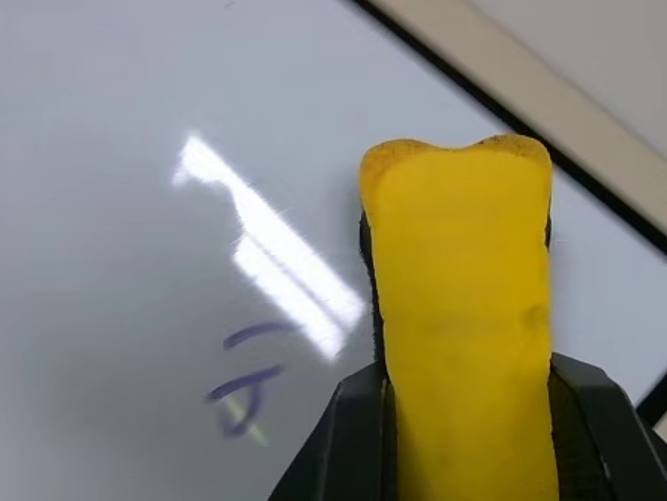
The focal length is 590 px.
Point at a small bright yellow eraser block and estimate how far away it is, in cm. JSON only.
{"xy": [456, 215], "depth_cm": 9.4}
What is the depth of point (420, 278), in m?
0.09
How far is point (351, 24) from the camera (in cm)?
13.4
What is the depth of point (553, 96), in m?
0.14
